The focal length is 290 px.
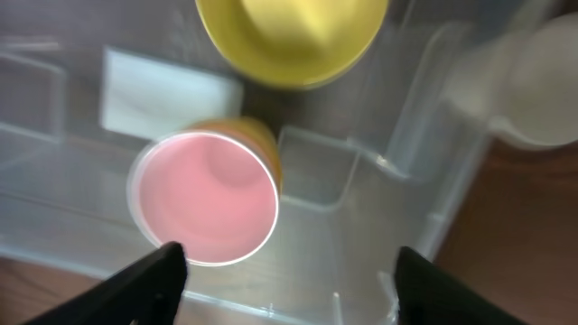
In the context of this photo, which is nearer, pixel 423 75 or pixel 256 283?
pixel 423 75

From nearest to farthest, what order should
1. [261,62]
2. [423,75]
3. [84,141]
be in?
[261,62] → [423,75] → [84,141]

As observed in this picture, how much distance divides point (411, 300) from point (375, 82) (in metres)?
0.213

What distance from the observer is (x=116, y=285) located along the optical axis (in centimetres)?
6.7

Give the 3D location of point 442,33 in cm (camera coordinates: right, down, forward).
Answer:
(13.2, -10.8, 24.7)

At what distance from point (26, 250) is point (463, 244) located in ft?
1.551

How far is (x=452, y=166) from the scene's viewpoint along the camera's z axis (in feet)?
0.919

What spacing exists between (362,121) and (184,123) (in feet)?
0.540

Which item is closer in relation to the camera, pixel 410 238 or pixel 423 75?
pixel 423 75

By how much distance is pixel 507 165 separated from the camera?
278 mm

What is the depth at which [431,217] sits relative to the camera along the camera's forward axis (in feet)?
0.971

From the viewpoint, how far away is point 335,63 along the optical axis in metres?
0.193

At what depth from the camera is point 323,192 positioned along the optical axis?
29.1cm

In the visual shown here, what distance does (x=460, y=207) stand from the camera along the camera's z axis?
0.292 m

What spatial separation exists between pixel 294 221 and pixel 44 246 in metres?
0.277

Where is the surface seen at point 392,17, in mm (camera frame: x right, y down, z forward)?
(89, -120, 244)

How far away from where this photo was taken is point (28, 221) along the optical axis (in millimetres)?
310
